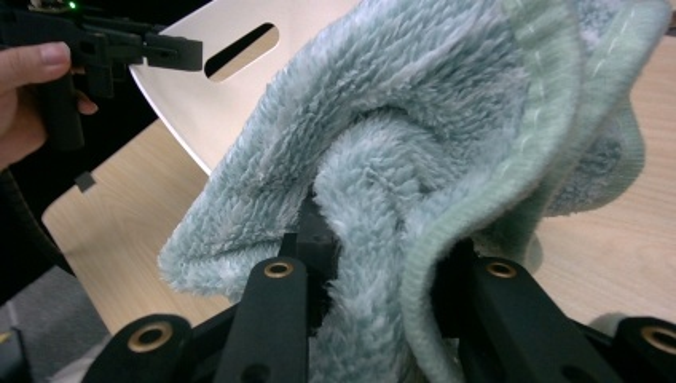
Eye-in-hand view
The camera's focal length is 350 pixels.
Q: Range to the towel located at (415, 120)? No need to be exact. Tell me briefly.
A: In this image, the depth of the towel located at (415, 120) is roughly 7 cm.
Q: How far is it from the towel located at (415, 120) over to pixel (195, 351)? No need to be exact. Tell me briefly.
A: The segment joining the towel located at (415, 120) and pixel (195, 351) has a length of 6 cm.
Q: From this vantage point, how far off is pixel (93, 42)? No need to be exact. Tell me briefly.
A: Pixel (93, 42) lies at roughly 22 cm from the camera.
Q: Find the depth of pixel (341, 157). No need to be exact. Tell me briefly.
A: From the viewpoint of this photo, pixel (341, 157) is 8 cm away.
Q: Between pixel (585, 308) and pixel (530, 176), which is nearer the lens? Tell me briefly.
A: Pixel (530, 176) and pixel (585, 308) differ in depth, and the closer of them is pixel (530, 176).
